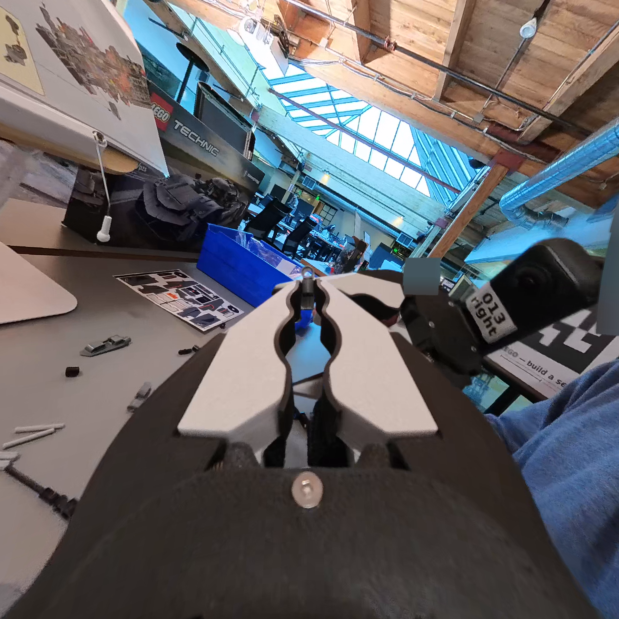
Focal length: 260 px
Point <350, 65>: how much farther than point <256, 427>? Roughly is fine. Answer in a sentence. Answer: Point <350, 65> sits deeper in the scene than point <256, 427>, by 374 centimeters.
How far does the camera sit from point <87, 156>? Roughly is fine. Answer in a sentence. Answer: Point <87, 156> lies at roughly 25 centimeters from the camera.
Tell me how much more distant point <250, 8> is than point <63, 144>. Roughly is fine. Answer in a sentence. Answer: The distance from the camera to point <250, 8> exceeds that to point <63, 144> by 375 centimeters.
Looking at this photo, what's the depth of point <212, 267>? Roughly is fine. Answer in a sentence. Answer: The distance between the camera and point <212, 267> comes out to 57 centimeters.
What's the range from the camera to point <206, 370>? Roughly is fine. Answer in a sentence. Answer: The distance between the camera and point <206, 370> comes out to 8 centimeters.
